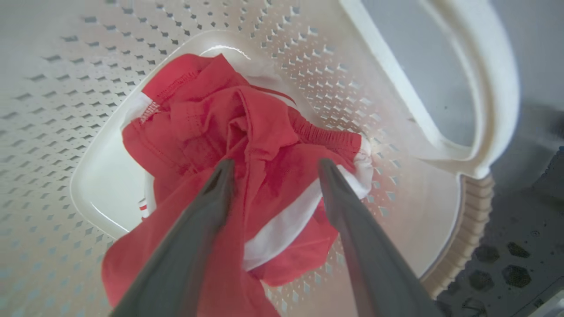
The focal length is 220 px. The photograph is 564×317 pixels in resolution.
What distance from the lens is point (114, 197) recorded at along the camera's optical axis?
0.761ft

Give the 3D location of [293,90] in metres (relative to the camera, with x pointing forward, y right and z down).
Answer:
(0.213, 0.013, -0.061)

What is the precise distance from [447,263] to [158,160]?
205 millimetres

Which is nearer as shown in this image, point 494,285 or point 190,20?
point 190,20

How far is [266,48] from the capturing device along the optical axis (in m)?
0.189

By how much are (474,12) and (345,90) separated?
0.319ft

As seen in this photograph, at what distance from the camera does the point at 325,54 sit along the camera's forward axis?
0.496 feet

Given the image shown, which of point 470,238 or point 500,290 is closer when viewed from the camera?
point 470,238

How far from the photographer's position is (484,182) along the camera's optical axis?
0.354 ft

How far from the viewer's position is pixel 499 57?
0.242 feet

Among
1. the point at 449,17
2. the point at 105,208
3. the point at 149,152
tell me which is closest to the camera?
the point at 449,17

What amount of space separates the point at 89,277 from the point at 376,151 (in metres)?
0.273

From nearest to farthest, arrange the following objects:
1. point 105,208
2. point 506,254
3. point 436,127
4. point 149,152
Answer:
point 436,127
point 149,152
point 105,208
point 506,254

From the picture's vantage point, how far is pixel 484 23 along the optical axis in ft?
0.231

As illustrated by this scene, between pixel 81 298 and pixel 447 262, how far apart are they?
0.908ft

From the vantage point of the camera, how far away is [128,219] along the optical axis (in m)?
0.237

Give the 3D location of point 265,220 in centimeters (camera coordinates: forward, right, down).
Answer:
(12.4, -0.8, 3.9)

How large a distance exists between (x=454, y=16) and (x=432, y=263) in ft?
0.459

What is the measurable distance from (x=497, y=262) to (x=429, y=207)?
29.8cm

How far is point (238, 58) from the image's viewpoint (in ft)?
0.654

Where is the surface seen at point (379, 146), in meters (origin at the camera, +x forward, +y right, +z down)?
(0.176, 0.081, -0.005)

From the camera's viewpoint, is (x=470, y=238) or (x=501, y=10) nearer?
(x=470, y=238)

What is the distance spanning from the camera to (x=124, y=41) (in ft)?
0.406
